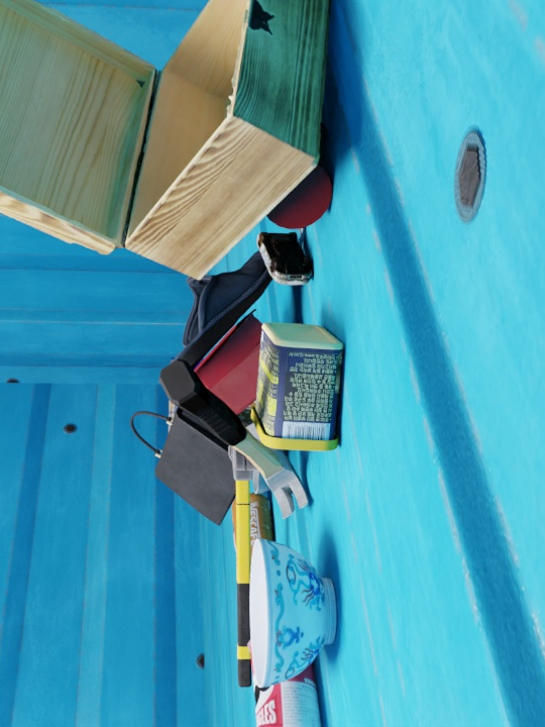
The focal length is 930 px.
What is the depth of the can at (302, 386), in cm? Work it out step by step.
Edges: (298, 323), (299, 450)
Actual size ≈ 12.9 cm
Apparent size = √((299 − 298)² + (450 − 323)²) = 127 px
Distance = focal length × actual size ÷ apparent size = 930 × 12.9 ÷ 127 = 94.5 cm
